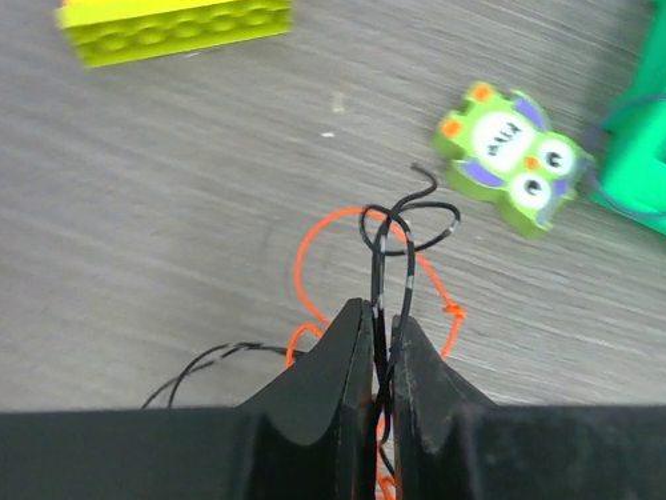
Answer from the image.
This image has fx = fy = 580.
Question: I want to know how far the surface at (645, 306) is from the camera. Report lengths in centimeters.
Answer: 27.0

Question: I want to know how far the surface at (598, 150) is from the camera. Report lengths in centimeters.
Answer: 28.8

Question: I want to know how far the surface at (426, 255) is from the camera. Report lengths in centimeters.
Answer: 26.7

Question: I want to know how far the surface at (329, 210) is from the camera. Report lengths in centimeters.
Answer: 26.8

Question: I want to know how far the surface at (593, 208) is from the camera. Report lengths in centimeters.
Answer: 28.0

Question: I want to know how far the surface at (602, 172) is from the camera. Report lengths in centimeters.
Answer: 25.4

